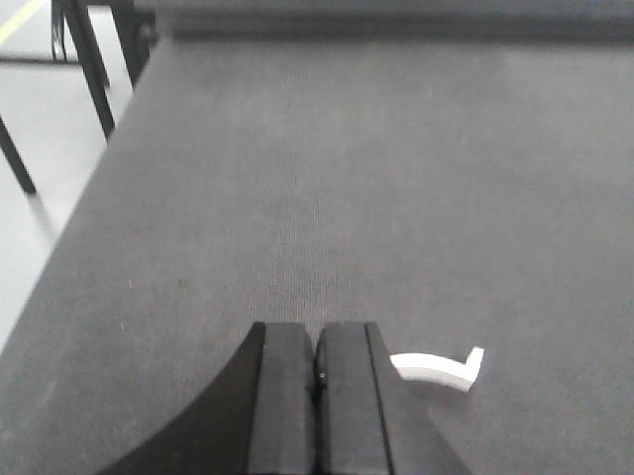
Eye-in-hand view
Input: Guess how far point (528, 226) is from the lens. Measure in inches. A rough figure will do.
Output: About 19 inches.
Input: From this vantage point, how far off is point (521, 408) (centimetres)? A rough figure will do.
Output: 36 centimetres or so.
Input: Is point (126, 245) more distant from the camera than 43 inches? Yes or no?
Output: no
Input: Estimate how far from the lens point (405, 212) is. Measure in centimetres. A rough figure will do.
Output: I'd say 50 centimetres.
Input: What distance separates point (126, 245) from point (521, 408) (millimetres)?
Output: Around 362 millimetres, point to point.
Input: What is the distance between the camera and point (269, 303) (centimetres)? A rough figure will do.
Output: It's 42 centimetres away.
